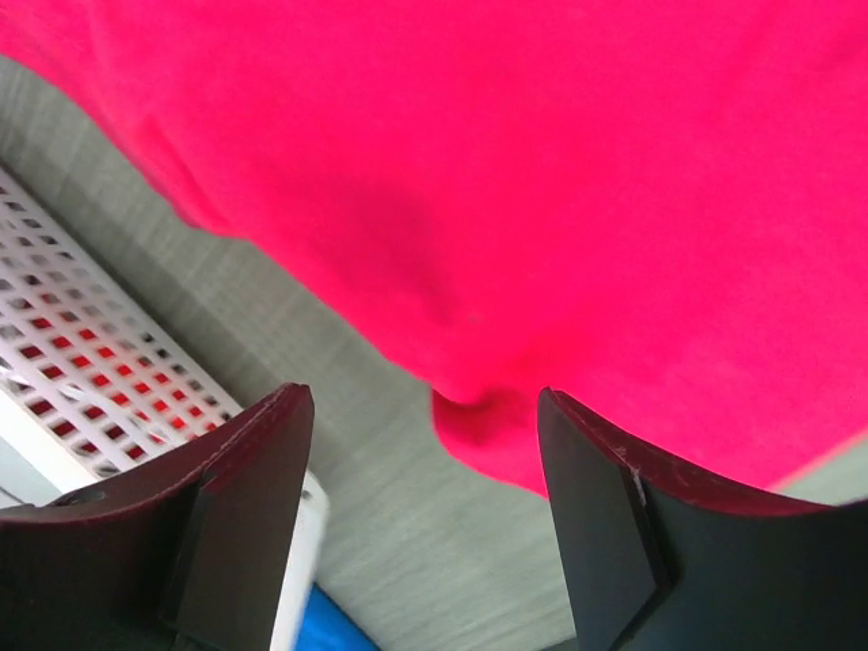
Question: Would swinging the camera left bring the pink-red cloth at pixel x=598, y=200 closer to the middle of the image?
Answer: no

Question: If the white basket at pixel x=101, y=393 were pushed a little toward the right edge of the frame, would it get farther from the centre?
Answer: no

